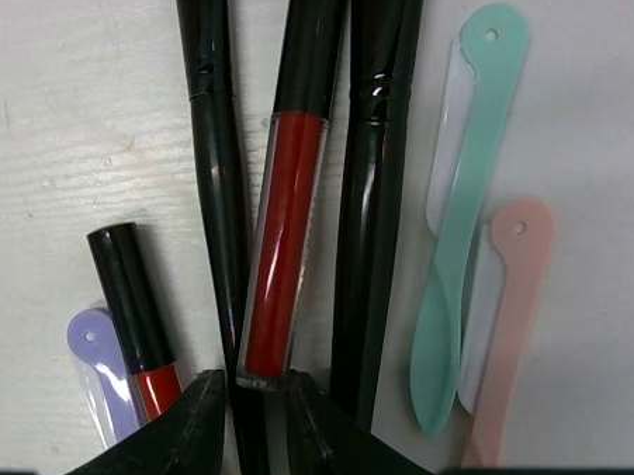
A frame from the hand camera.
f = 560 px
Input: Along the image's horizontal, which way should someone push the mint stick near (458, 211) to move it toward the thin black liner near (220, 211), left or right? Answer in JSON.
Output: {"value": "left"}
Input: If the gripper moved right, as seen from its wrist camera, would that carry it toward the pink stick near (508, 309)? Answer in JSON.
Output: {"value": "yes"}
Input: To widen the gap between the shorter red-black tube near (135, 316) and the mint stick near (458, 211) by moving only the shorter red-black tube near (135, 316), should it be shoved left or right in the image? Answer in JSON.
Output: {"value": "left"}
